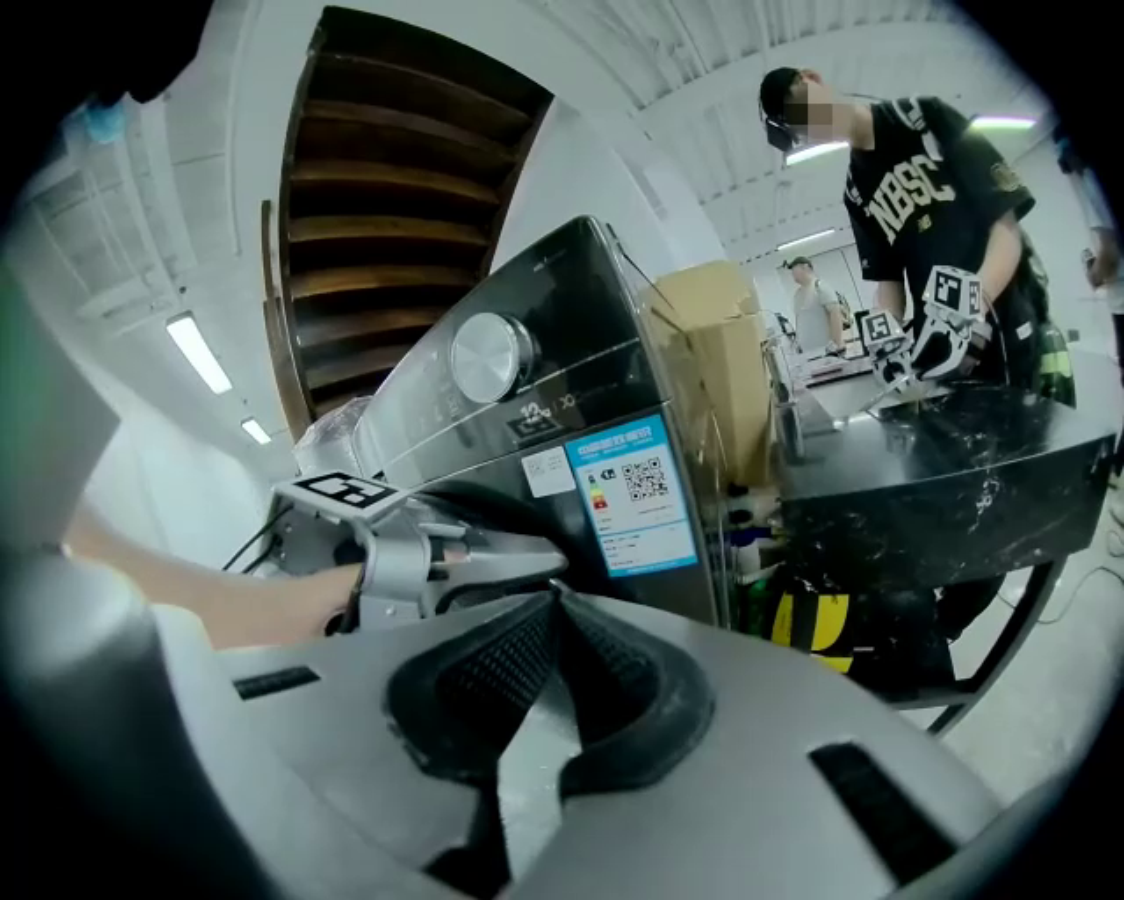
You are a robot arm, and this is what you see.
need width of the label About 0.066 m across.
